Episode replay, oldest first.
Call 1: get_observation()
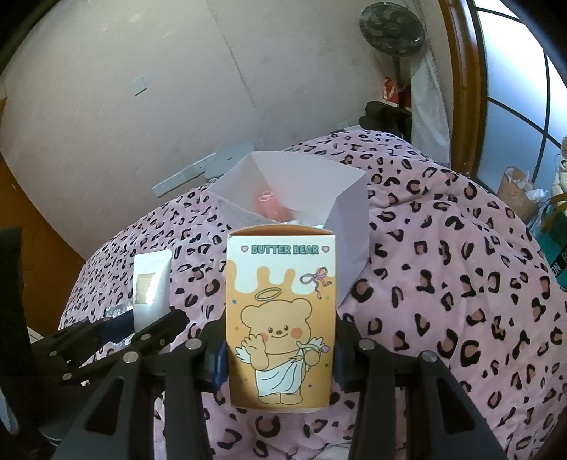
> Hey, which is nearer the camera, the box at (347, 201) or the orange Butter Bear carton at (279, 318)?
the orange Butter Bear carton
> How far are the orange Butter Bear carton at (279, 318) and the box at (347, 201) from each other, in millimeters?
~161 mm
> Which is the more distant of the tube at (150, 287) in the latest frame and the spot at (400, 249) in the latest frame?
the spot at (400, 249) in the latest frame
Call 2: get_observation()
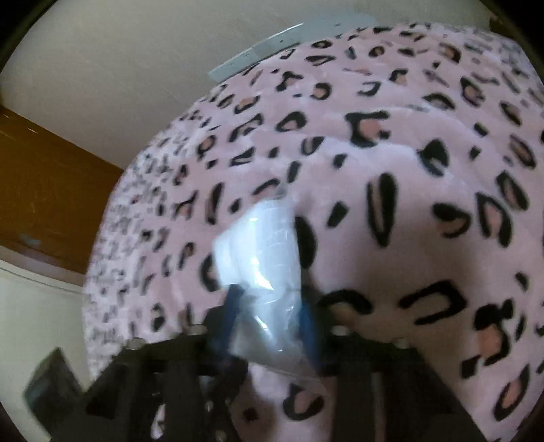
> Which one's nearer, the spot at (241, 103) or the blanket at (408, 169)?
the blanket at (408, 169)
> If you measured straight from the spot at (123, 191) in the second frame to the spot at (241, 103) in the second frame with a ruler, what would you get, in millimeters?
~397 mm
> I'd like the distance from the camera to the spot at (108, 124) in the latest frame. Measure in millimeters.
~927 mm
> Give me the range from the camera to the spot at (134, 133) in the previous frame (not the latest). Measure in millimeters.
~967 mm
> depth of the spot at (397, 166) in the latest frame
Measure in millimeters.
~105 mm
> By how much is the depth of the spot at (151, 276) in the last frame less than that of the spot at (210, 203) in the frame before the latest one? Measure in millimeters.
394 mm
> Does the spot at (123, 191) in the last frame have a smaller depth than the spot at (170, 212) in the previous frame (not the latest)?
yes
